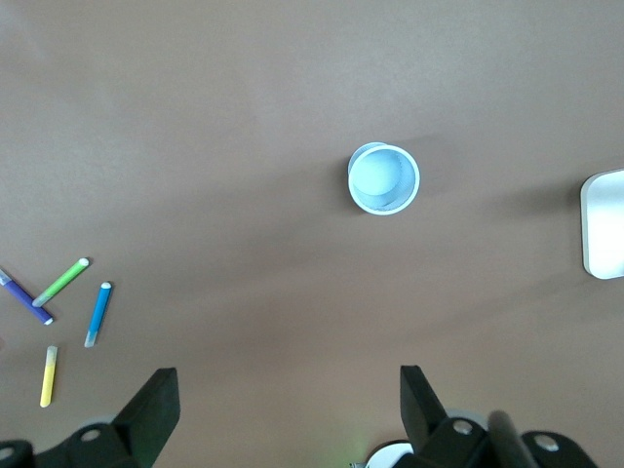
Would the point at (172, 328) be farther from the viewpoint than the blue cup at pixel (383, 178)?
Yep
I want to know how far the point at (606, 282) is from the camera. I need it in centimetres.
60.3 centimetres
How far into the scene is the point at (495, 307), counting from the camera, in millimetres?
625 millimetres
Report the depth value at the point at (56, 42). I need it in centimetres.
53.8 centimetres
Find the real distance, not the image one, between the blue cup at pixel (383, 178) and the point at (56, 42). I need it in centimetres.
51.5 centimetres
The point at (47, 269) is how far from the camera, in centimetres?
64.2 centimetres
